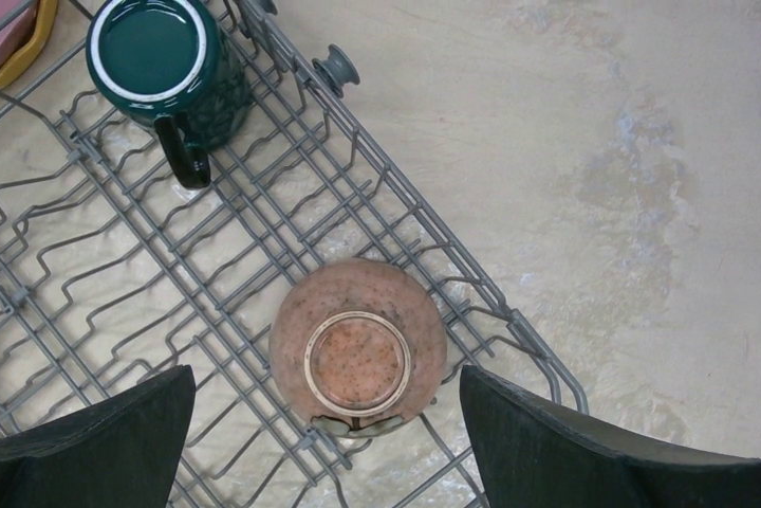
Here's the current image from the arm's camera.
To get to the brown bowl @ (x=356, y=343), must the yellow plate @ (x=26, y=53) move right or left in the picture? Answer in JSON. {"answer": "right"}
Is 20 inches forward too far, in the sense that the gripper's fingertips would go past the yellow plate @ (x=26, y=53)? Answer in JSON. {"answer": true}
If the robot picked up the brown bowl @ (x=356, y=343) and carried it over to the yellow plate @ (x=26, y=53), would it move up or down in the image? Answer in JSON. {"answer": "up"}
